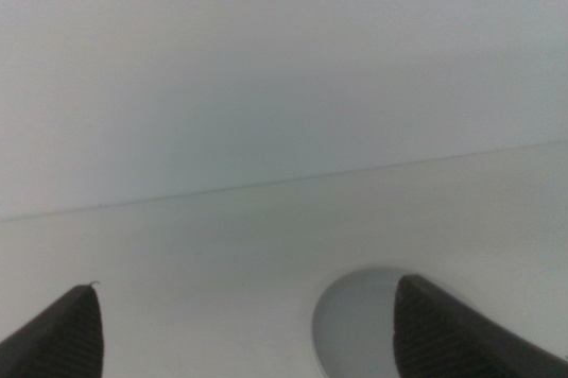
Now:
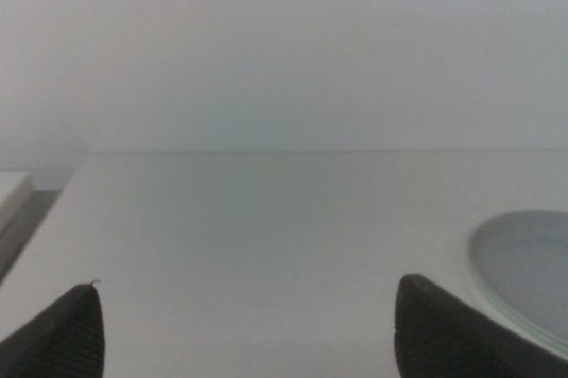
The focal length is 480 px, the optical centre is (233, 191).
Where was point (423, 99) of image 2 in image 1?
[284, 144]
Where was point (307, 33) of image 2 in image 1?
[174, 104]
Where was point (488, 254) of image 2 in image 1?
[335, 307]
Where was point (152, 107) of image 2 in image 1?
[33, 181]
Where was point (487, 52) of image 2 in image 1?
[333, 103]
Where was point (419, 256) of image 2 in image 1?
[284, 317]
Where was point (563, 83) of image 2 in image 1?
[397, 118]
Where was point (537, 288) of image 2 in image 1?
[369, 339]
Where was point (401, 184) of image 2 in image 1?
[271, 229]
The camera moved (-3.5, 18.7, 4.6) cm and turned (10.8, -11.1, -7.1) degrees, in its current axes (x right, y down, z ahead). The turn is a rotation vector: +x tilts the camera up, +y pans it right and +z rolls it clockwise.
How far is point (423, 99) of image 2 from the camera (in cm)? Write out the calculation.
In image 1: (284, 144)
Lens distortion: small
With the camera's turn undone = (284, 144) rotated by (-10.8, 11.1, 7.1) degrees = (381, 248)
Parallax in y = 248 − 99 = 149 px
Pixels from centre = 248 − 191 = 57 px
Depth = (focal length × move down − pixels from centre × move ahead) ÷ parallax = (480 × 18.7 − 57 × 4.6) ÷ 149 = (8976 − 262.2) ÷ 149 = 8713.8 ÷ 149 = 58.5 cm
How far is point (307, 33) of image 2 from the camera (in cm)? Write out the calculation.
In image 1: (174, 104)
Lens distortion: small
With the camera's turn undone = (174, 104) rotated by (-10.8, 11.1, 7.1) degrees = (273, 195)
Parallax in y = 195 − 33 = 162 px
Pixels from centre = 195 − 191 = 4 px
Depth = (focal length × move down − pixels from centre × move ahead) ÷ parallax = (480 × 18.7 − 4 × 4.6) ÷ 162 = (8976 − 18.4) ÷ 162 = 8957.6 ÷ 162 = 55.3 cm
